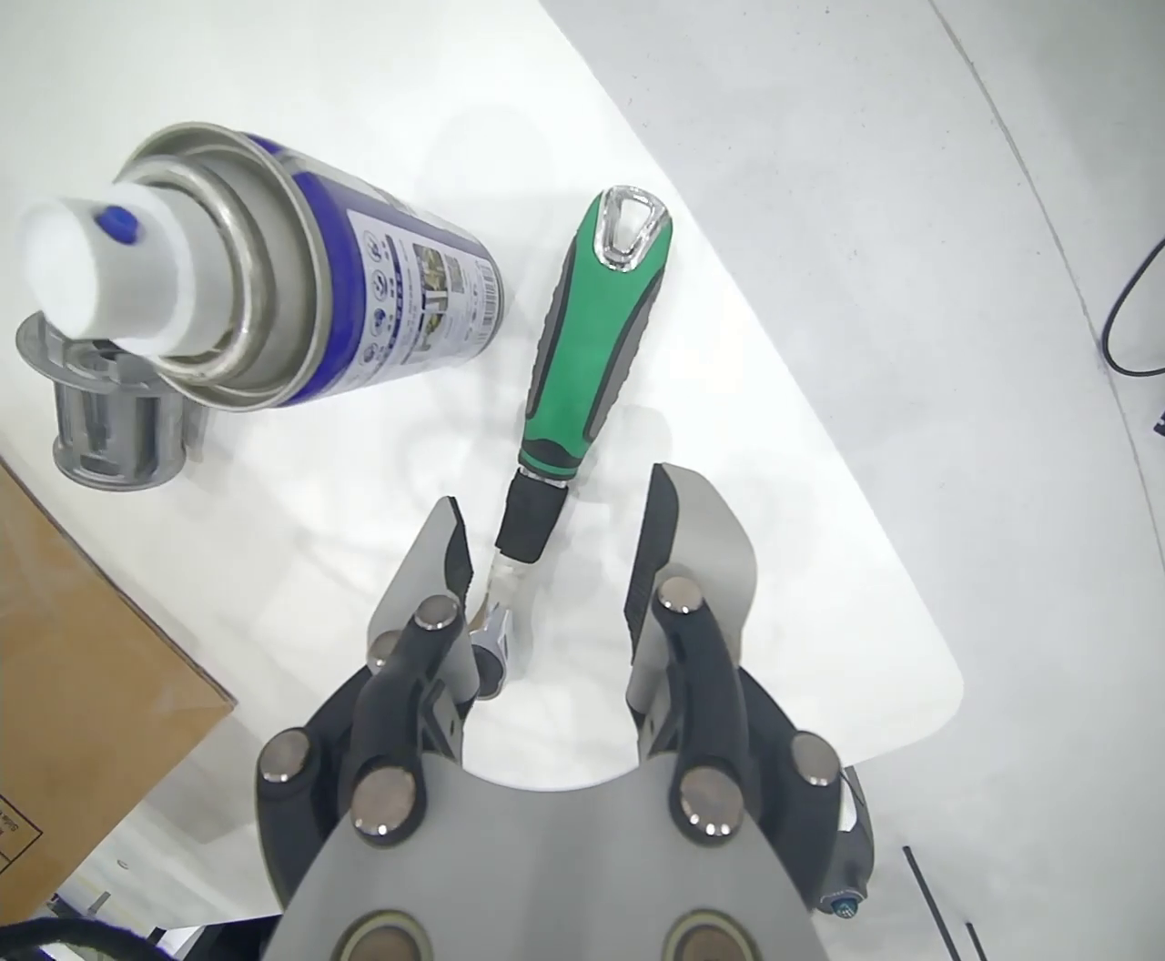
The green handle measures 3.0 cm across.
